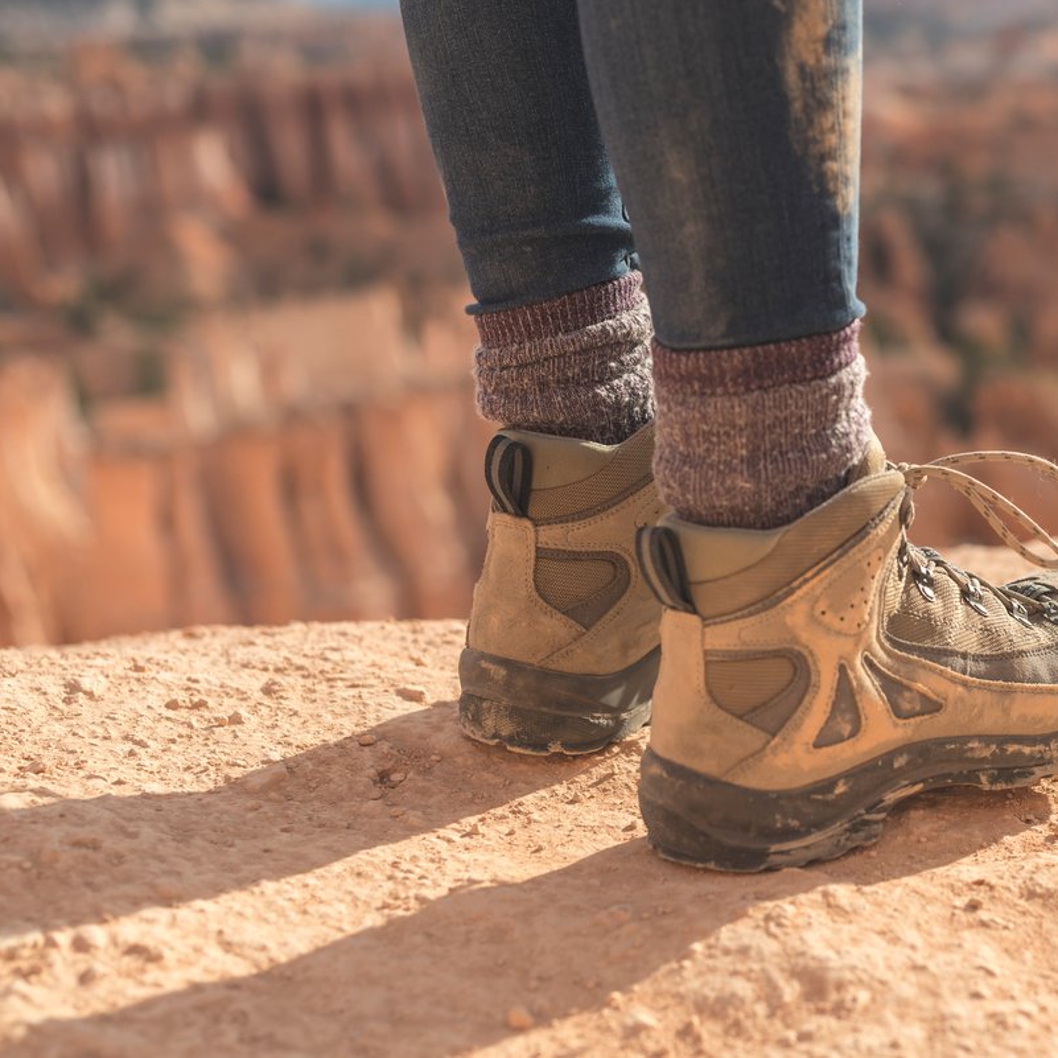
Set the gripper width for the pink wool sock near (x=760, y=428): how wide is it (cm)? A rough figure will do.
9 cm
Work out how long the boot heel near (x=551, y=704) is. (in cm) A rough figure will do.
9 cm
